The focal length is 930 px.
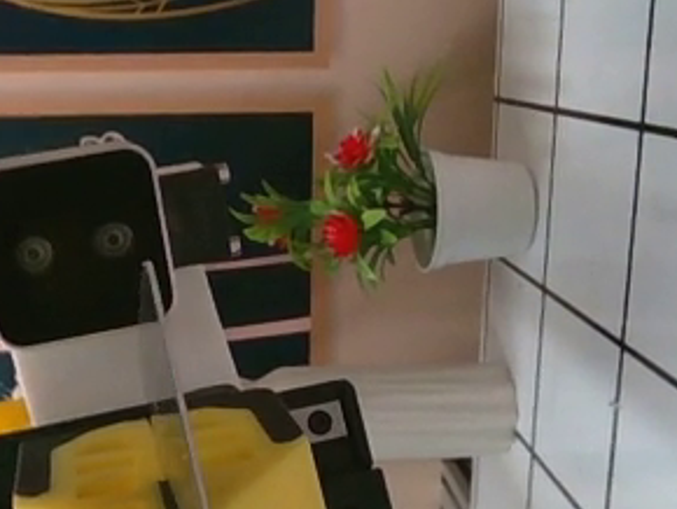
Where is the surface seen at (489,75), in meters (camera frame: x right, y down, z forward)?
(0.102, -0.124, 0.658)

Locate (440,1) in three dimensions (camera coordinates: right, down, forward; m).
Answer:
(0.070, -0.179, 0.667)

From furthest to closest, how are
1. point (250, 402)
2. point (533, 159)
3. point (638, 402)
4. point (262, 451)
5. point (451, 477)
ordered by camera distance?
point (451, 477), point (533, 159), point (638, 402), point (250, 402), point (262, 451)

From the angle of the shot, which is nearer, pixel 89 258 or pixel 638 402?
pixel 89 258

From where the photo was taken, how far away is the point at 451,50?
67.6 centimetres

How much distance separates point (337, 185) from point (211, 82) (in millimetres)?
187

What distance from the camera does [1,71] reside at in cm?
64.2

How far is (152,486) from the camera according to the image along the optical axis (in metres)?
0.15

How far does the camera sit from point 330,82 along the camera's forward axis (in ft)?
2.21

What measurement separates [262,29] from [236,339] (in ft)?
0.77

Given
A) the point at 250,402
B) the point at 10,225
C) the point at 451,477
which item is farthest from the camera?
the point at 451,477

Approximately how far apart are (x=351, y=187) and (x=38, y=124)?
10.62 inches

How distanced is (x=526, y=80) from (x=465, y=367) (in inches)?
7.31

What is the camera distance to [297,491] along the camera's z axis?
0.15m

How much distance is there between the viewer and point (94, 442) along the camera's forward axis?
0.17 metres

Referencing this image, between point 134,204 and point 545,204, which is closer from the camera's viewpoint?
point 134,204

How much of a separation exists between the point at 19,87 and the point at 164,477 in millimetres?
561

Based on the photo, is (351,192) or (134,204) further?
(351,192)

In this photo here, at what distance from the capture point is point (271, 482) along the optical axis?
0.469 feet

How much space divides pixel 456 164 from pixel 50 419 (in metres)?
0.37

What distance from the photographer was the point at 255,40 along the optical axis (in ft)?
2.17

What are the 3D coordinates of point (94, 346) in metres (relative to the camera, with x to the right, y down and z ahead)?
(-0.057, 0.022, 0.212)

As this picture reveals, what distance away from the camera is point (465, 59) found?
66.9 cm
